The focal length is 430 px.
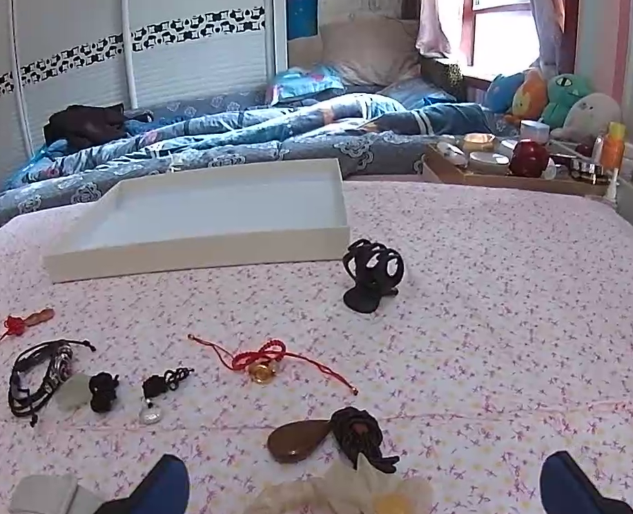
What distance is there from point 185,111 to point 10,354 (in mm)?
2419

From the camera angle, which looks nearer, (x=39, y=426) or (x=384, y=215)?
(x=39, y=426)

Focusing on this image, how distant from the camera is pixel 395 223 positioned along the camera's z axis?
471 mm

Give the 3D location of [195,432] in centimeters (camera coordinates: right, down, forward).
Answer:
(-7.4, 10.1, 23.0)

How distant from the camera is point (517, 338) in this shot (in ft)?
0.945

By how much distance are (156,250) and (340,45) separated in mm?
2513

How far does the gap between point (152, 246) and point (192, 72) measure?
2576mm

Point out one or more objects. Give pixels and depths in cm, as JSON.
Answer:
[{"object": "tablecloth", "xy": [500, 304], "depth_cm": 32.7}, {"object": "brown pendant", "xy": [297, 440], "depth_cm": 21.4}]

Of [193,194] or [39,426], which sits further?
[193,194]

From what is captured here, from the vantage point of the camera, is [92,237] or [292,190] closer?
[92,237]

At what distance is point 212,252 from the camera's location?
0.393 metres

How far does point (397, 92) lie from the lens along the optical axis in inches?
88.40

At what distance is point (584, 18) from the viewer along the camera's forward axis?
38.64 inches

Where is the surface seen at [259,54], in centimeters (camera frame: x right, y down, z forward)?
(-39.4, -132.8, 254.0)

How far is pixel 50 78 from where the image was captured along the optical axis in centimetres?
245.2

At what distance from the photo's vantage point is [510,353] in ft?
0.895

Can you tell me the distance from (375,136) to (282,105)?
152.0 centimetres

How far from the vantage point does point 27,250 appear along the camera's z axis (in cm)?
49.7
